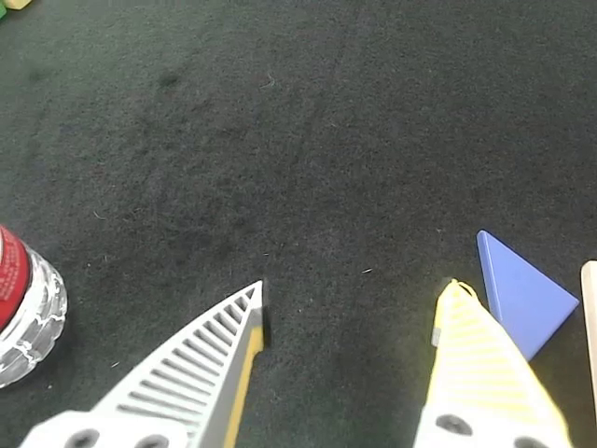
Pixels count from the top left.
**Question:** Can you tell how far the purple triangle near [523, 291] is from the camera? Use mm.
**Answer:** roughly 174 millimetres

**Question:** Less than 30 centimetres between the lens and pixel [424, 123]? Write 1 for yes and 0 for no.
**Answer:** 1

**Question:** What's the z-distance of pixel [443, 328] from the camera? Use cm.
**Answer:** roughly 11.2 centimetres

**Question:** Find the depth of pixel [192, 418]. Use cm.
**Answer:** roughly 8.2 centimetres

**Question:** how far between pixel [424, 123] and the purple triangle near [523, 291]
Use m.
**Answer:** roughly 0.110 metres

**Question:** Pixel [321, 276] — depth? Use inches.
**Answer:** roughly 7.5 inches

